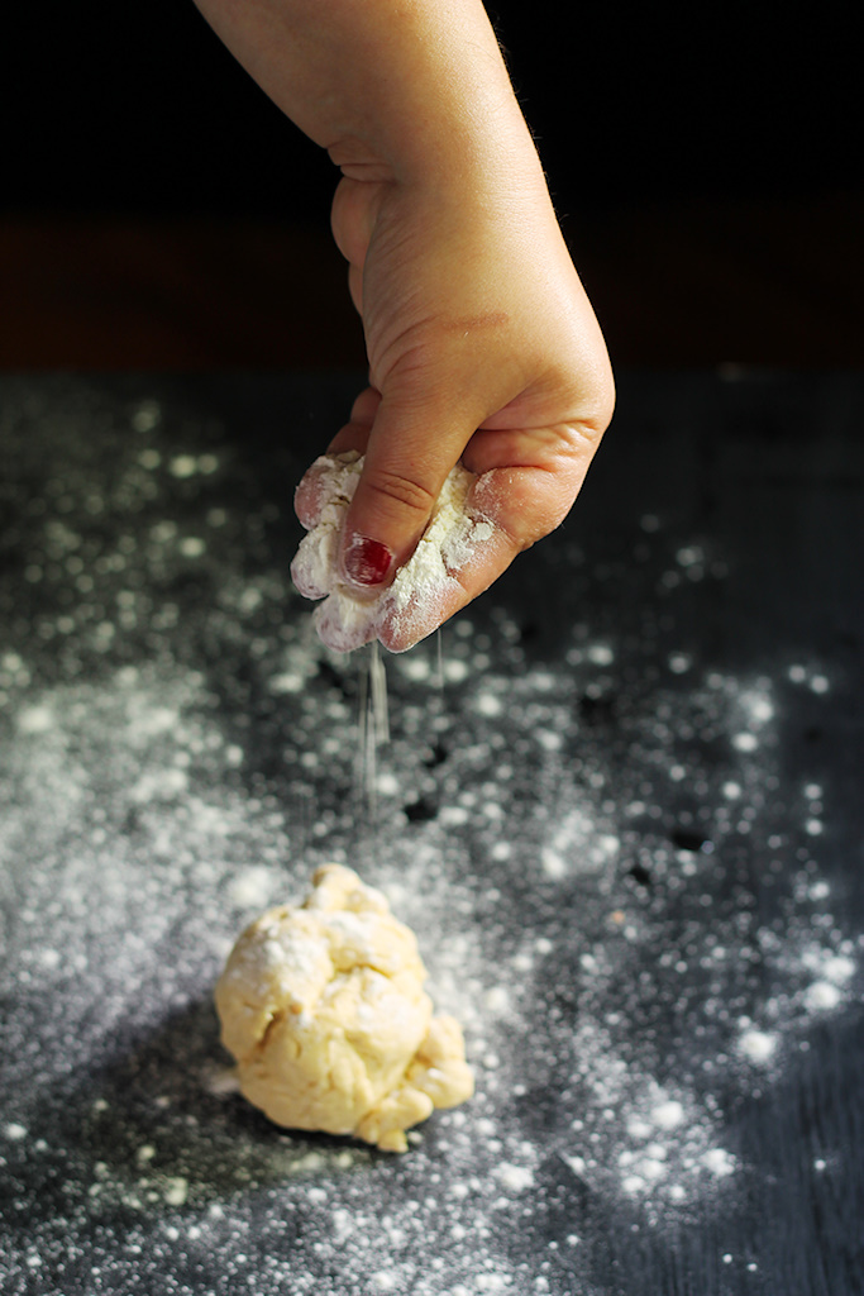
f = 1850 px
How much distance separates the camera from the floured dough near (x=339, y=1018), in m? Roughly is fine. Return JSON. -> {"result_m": 0.53}
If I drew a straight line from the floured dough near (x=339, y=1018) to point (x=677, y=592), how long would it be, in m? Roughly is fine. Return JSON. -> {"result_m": 0.25}
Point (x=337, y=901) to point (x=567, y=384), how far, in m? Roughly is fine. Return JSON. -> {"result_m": 0.18}
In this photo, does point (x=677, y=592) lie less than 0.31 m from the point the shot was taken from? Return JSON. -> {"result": false}
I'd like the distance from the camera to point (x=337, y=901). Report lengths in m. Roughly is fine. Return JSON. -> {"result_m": 0.56}
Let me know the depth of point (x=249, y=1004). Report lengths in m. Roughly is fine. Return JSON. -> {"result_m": 0.53}
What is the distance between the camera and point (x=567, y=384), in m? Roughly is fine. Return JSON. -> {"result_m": 0.47}
